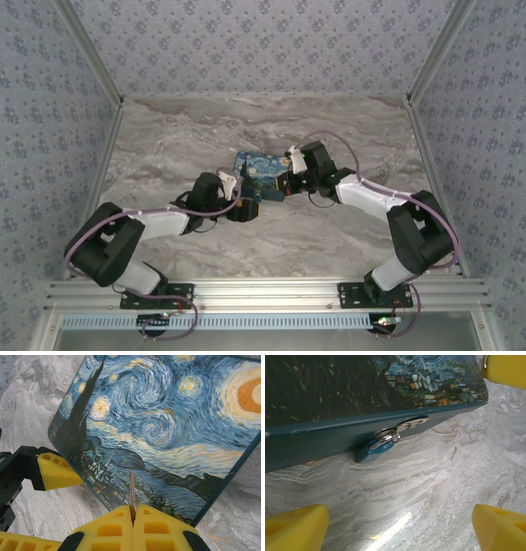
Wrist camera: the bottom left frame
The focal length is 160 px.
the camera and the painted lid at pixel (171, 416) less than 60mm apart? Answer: No.
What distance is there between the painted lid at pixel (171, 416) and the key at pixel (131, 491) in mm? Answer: 56mm
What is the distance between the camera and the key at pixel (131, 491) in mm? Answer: It's 96mm away.
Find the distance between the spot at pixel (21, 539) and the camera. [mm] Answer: The depth is 120mm.
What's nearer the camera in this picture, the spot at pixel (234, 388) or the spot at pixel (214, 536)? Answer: The spot at pixel (234, 388), it seems.
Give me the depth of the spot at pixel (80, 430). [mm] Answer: About 151mm.
